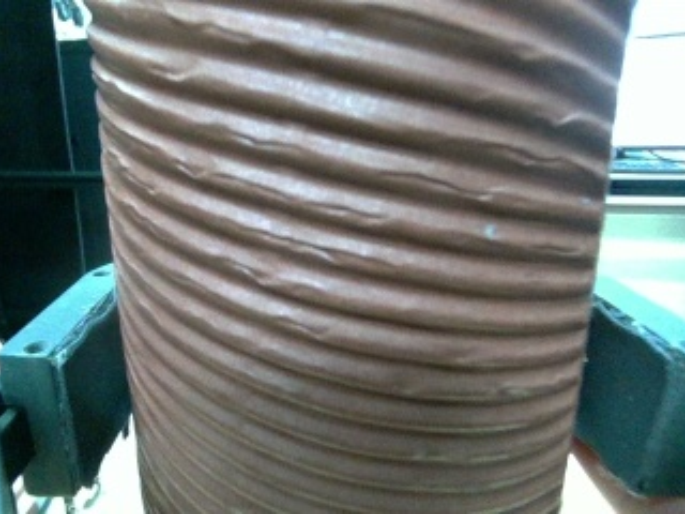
Relative to the camera, the spot at (28,172) sits at a depth of 3.9 ft.
The distance between the lens and the spot at (621,219) is 4.9 ft.
The 3D distance between the spot at (649,210) and the spot at (681,69) comes to 1.8 ft.
Checking the spot at (660,165) against the spot at (656,50), the farther from the camera turns out to be the spot at (656,50).
The photo places the spot at (656,208) at a depth of 4.8 ft.
Going straight from the spot at (660,165) to the spot at (656,50) covers 1.7 ft.
The range from the camera to the spot at (681,69) is 5.3 ft.
As far as I can tell, the spot at (649,210) is 4.8 ft from the camera.
